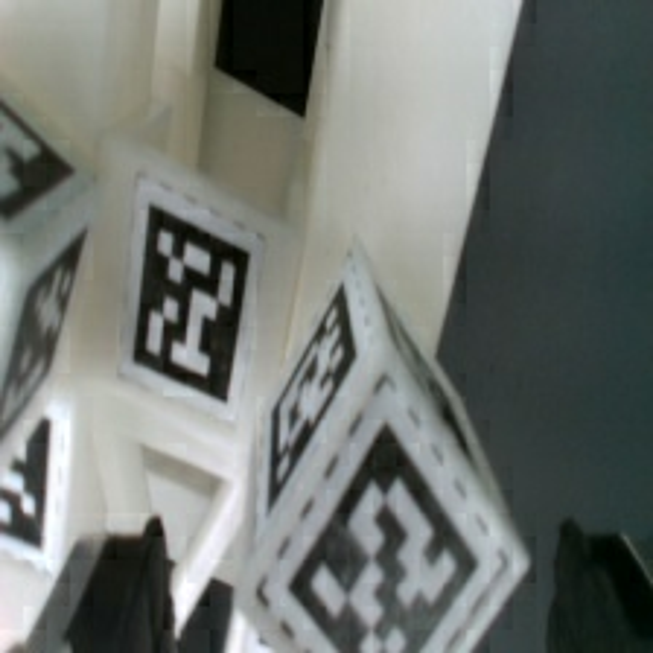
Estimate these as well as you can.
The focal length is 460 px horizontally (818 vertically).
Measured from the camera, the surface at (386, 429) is 0.06 meters away.
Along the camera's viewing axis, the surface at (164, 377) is 0.10 meters out.
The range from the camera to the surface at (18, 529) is 0.10 meters.
